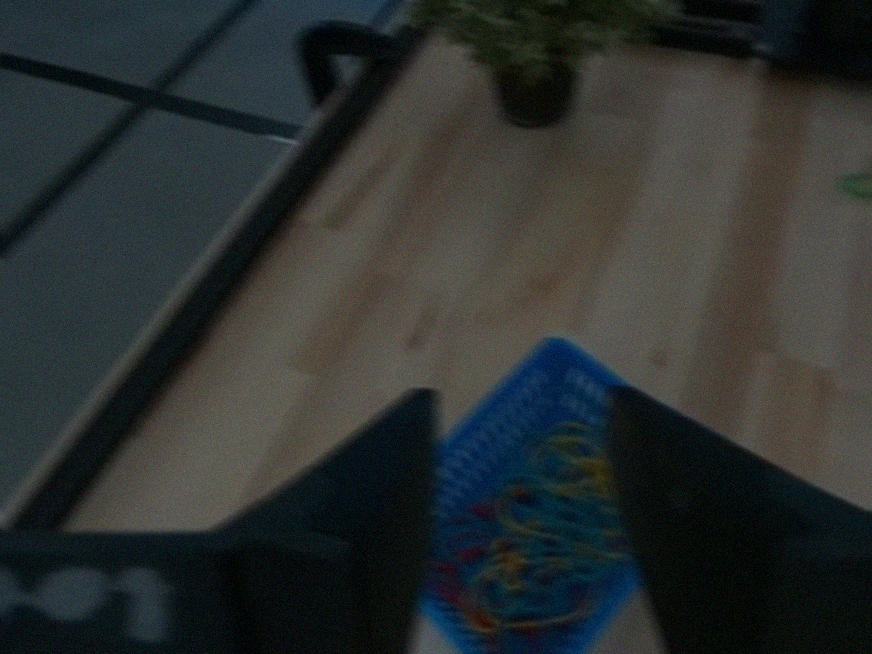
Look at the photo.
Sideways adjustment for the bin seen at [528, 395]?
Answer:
0.023 m right
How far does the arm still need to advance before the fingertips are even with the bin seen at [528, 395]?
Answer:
0.233 m
